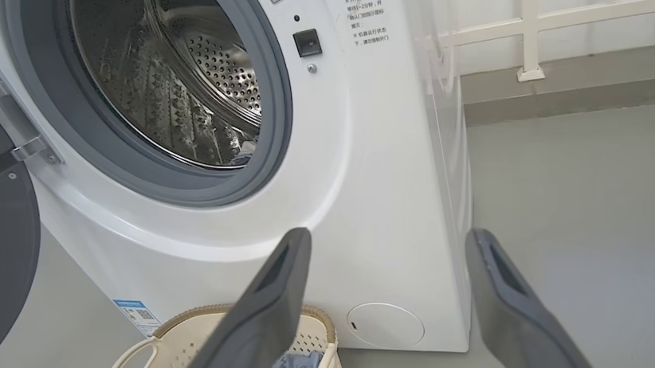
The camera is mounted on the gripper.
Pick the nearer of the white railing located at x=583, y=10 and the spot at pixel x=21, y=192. The spot at pixel x=21, y=192.
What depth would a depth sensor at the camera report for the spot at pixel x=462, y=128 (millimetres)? Approximately 672mm.
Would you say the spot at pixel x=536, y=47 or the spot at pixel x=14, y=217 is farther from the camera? The spot at pixel x=536, y=47.
